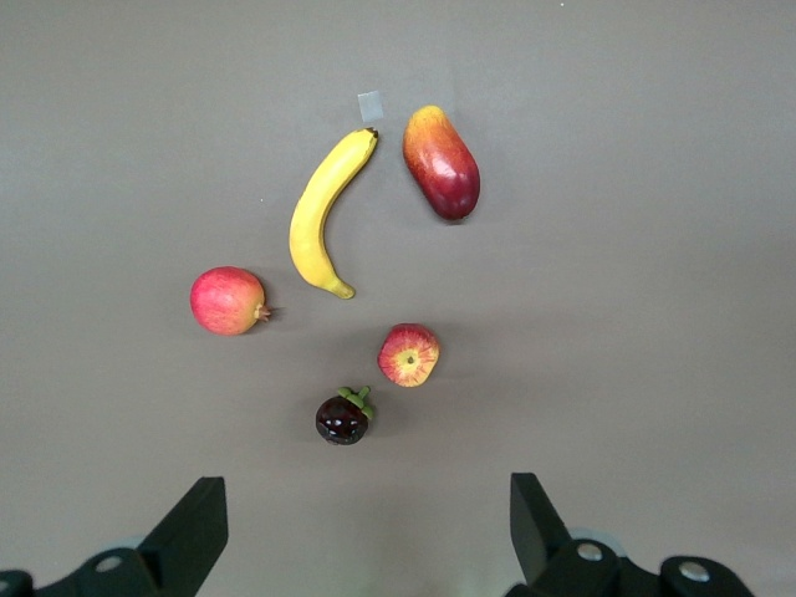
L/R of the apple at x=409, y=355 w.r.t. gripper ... right
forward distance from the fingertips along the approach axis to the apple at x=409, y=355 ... 35.9 centimeters
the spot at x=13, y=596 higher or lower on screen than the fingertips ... lower
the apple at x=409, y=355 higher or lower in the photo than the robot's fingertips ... higher
